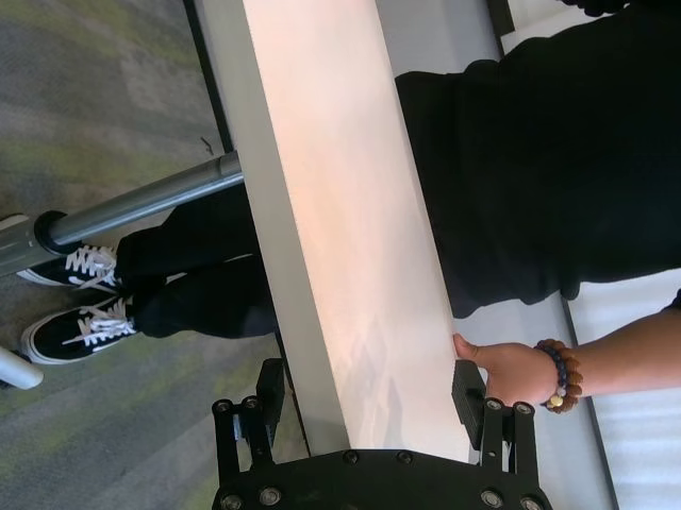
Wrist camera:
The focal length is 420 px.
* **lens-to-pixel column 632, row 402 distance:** 1209 mm
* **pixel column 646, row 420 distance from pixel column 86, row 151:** 1682 mm
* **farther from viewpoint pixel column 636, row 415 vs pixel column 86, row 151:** pixel column 636, row 415
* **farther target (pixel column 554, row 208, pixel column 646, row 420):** pixel column 646, row 420
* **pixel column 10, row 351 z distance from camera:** 763 mm
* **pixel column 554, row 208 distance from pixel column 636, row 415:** 1081 mm
